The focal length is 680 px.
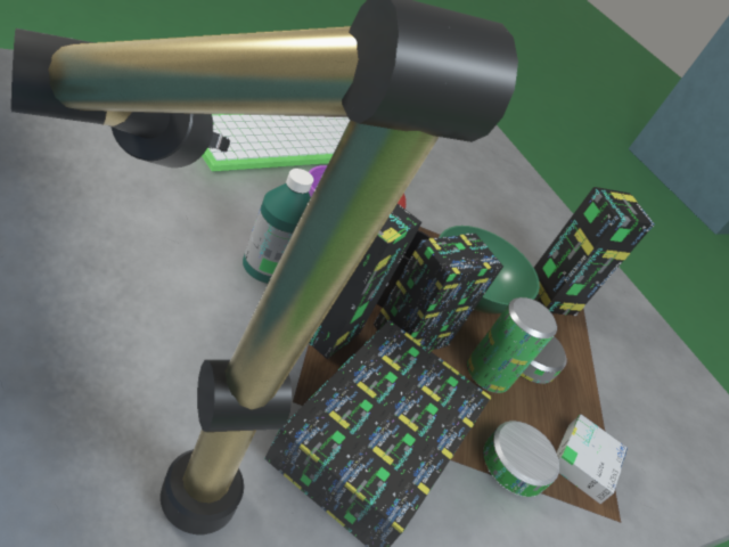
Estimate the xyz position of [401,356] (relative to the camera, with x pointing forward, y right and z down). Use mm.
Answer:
(797, 43, 97)

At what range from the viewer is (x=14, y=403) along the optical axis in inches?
25.18

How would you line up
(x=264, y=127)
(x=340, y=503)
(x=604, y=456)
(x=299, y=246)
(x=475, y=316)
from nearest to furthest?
(x=299, y=246)
(x=340, y=503)
(x=604, y=456)
(x=475, y=316)
(x=264, y=127)

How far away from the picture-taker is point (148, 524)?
60.8 centimetres

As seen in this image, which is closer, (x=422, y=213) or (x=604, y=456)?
(x=604, y=456)

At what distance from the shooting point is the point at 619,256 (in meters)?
1.009

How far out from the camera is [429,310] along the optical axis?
2.688ft

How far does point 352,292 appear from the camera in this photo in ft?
2.502

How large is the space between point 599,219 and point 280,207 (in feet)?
1.516

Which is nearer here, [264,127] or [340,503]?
[340,503]

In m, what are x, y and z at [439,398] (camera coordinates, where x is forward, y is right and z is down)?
(0.772, 0.084, 0.142)

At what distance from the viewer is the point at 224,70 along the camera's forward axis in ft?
1.161

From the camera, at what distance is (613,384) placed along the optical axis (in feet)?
3.302

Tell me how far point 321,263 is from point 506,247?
0.726 metres

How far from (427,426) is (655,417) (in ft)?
1.420

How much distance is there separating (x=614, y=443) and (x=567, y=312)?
0.261 meters

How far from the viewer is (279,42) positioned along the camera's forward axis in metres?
0.337
